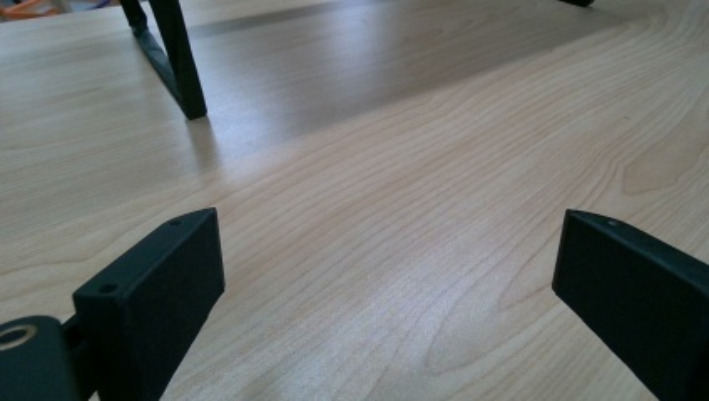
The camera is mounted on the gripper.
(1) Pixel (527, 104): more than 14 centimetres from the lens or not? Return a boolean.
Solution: true
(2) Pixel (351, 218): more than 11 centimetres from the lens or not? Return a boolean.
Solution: true
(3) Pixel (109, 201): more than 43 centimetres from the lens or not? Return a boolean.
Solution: false
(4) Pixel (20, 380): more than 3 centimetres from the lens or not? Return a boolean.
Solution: true
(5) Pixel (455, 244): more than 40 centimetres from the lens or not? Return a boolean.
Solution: false
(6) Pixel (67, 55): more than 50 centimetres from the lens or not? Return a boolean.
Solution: false
